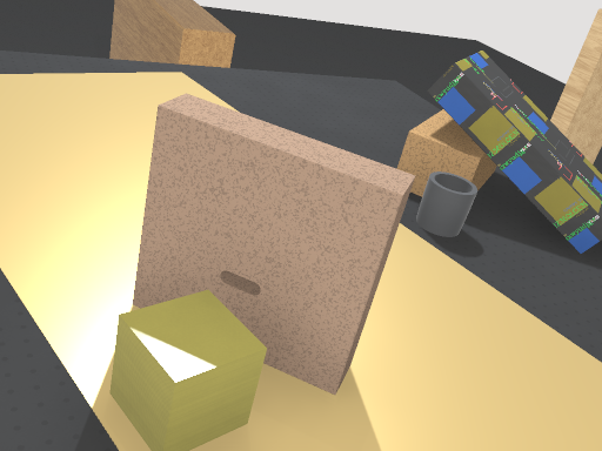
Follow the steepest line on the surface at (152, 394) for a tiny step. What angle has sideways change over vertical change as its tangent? 0 degrees
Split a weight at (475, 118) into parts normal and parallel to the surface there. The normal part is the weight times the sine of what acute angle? 0 degrees
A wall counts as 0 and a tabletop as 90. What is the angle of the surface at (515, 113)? 63 degrees
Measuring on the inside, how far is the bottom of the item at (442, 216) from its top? 1.2 in
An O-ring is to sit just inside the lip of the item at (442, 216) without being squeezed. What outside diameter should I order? 1.1 in
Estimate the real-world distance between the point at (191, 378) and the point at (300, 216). 3.0 in
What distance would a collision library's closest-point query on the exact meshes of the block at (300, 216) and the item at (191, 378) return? 0.7 in
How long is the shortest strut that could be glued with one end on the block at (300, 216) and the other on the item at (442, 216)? 6.7 in
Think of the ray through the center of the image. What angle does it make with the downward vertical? 62 degrees
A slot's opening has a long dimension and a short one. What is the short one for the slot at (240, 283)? 0.3 in
